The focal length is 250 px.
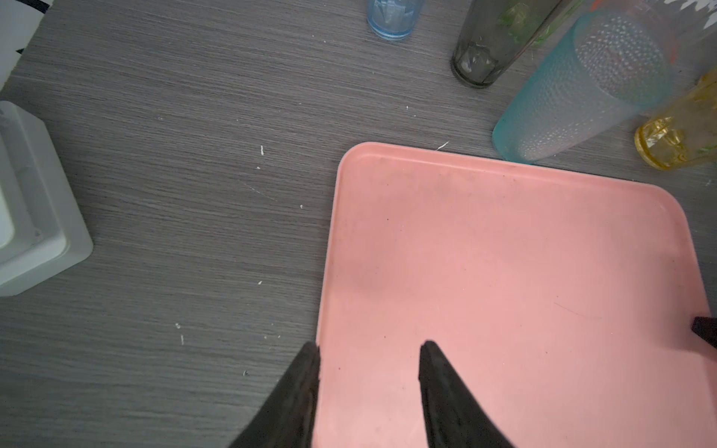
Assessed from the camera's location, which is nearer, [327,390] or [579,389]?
[327,390]

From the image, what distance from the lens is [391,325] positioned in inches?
8.78

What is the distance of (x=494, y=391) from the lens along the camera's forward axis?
0.722 ft

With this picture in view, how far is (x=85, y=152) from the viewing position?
0.229m

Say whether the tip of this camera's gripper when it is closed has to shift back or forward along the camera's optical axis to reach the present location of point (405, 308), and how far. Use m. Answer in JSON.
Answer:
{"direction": "forward", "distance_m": 0.134}

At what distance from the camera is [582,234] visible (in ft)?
0.878

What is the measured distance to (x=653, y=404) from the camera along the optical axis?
0.233 metres

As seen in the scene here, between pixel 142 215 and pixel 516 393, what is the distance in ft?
1.187

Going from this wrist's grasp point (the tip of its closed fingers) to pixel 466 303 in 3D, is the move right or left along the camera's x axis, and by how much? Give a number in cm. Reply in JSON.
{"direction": "right", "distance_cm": 9.4}

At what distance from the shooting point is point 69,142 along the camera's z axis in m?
0.229

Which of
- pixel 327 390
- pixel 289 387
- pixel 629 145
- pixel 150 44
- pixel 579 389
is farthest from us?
pixel 629 145

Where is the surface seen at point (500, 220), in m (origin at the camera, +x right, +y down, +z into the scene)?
(0.138, 0.006, 0.260)

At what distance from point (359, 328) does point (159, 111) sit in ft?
0.902

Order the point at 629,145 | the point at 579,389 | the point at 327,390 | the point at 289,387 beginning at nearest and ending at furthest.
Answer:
the point at 289,387, the point at 327,390, the point at 579,389, the point at 629,145

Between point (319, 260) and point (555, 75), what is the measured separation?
23.1cm

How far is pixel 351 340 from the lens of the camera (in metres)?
0.217

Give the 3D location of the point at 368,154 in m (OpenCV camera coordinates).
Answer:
(0.001, -0.058, 0.263)

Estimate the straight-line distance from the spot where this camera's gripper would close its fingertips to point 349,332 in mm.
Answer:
133

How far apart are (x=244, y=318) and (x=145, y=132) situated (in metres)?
0.192

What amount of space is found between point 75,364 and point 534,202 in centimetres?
42.6

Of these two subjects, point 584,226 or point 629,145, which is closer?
point 584,226

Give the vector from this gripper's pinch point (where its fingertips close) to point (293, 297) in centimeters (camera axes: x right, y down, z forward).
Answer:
(-6.4, 1.7, 12.6)

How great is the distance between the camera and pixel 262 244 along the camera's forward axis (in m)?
0.228

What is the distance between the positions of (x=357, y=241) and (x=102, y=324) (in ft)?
0.696

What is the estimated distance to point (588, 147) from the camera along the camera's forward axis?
30.1 cm

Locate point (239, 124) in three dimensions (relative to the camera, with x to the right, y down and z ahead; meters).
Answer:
(-0.130, -0.085, 0.254)

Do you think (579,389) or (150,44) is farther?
(150,44)
